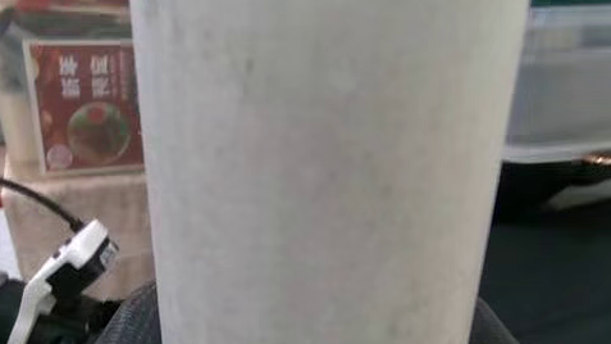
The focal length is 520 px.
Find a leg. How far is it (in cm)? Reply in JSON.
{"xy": [332, 223], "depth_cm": 5.1}
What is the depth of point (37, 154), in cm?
66.7
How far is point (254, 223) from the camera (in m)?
0.051
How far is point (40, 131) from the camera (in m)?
0.641
